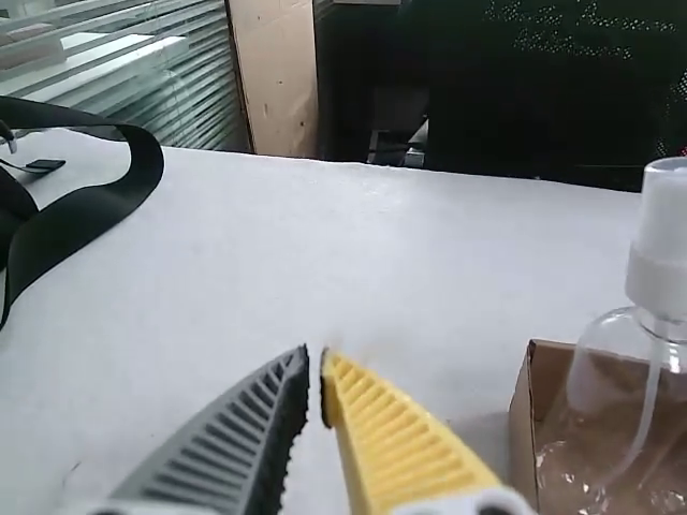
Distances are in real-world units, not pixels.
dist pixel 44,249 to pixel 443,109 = 37.0cm.
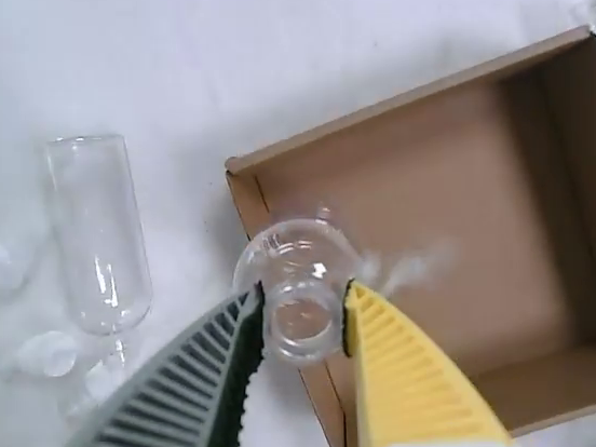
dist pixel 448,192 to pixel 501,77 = 5.5cm.
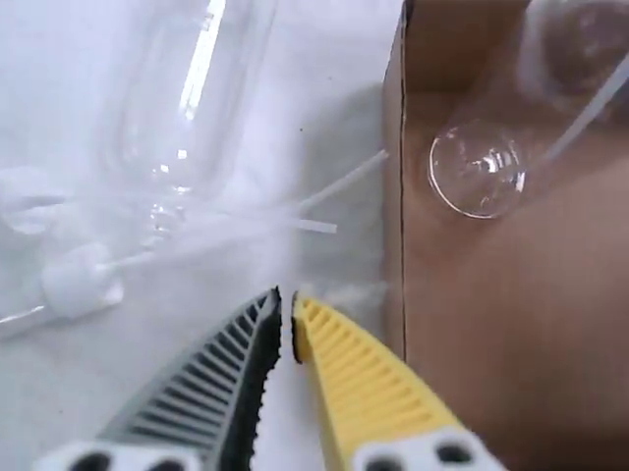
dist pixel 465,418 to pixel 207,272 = 10.3cm.
